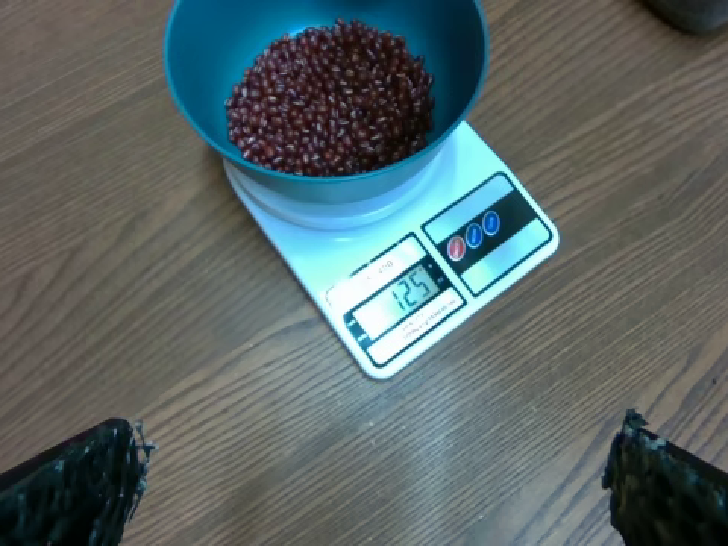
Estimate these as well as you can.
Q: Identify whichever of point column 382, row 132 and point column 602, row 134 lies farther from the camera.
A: Between point column 602, row 134 and point column 382, row 132, the one that lies farther from the camera is point column 602, row 134.
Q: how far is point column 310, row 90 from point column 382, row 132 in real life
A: distance from point column 382, row 132 to point column 310, row 90 is roughly 5.2 cm
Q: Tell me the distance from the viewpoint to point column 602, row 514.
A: In this image, the depth of point column 602, row 514 is roughly 27.4 cm.
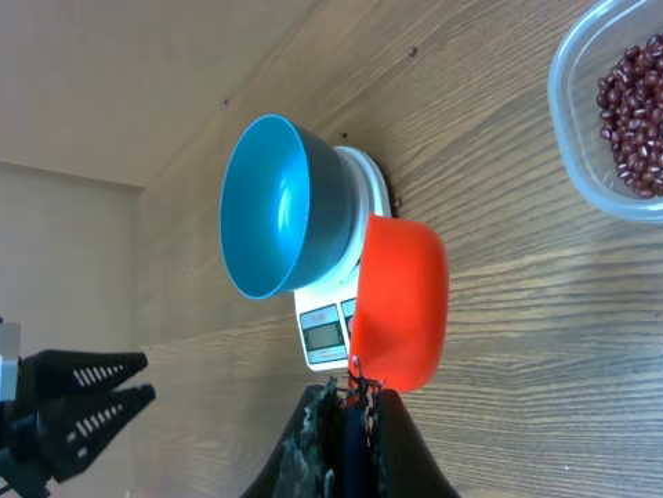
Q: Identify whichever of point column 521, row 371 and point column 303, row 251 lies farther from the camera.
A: Between point column 303, row 251 and point column 521, row 371, the one that lies farther from the camera is point column 303, row 251.
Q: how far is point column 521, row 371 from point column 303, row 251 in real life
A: distance from point column 303, row 251 to point column 521, row 371 is roughly 18.4 cm
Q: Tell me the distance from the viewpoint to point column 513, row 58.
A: In this image, the depth of point column 513, row 58 is roughly 32.8 cm.
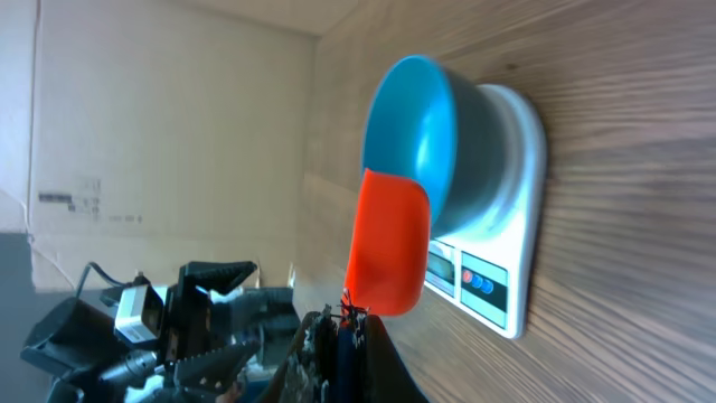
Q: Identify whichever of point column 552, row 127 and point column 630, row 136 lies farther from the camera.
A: Between point column 630, row 136 and point column 552, row 127, the one that lies farther from the camera is point column 552, row 127.
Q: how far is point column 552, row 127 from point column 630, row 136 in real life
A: distance from point column 630, row 136 to point column 552, row 127 is roughly 6.3 cm
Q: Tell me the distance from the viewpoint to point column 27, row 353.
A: In this image, the depth of point column 27, row 353 is roughly 35.7 cm.
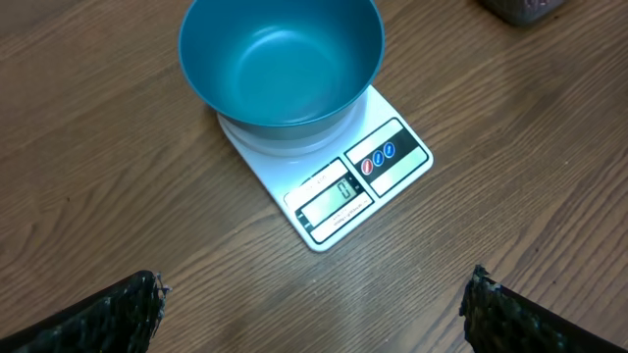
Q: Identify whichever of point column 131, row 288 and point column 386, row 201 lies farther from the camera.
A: Between point column 386, row 201 and point column 131, row 288, the one that lies farther from the camera is point column 386, row 201.
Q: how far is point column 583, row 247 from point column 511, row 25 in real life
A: distance from point column 511, row 25 to point column 583, row 247 is roughly 26.7 cm
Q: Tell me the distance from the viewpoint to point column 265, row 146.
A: In this image, the depth of point column 265, row 146 is roughly 29.0 cm.
